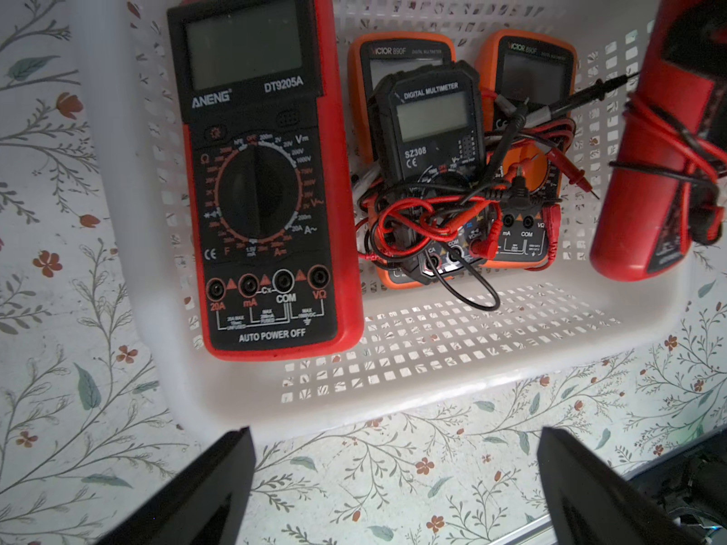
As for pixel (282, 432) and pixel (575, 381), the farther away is pixel (575, 381).
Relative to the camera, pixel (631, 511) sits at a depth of 6 cm.
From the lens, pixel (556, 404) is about 32 cm away.
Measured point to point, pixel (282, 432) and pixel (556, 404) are 30 cm apart.
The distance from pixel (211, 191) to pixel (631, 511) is 19 cm.
